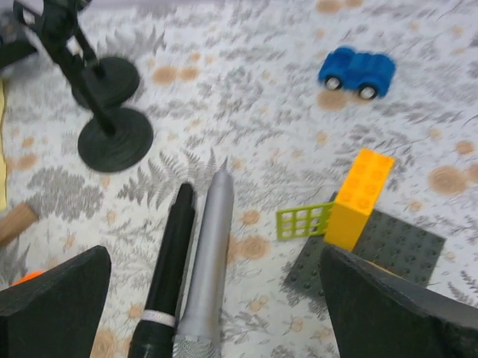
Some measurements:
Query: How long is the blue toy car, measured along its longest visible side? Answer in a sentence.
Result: The object referred to as the blue toy car is roughly 9.3 centimeters long.
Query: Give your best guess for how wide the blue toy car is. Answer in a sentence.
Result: A grasp on the blue toy car requires a jaw opening of about 5.0 centimeters.
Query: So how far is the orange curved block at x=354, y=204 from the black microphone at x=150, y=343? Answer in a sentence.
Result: The distance of the orange curved block at x=354, y=204 from the black microphone at x=150, y=343 is about 23.3 centimeters.
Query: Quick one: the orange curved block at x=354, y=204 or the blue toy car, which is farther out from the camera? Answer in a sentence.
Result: Comparing the orange curved block at x=354, y=204 and the blue toy car, the more distant object is the blue toy car.
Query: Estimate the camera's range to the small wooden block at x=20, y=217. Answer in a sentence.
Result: From where the picture was taken, the small wooden block at x=20, y=217 is about 48.8 centimeters away.
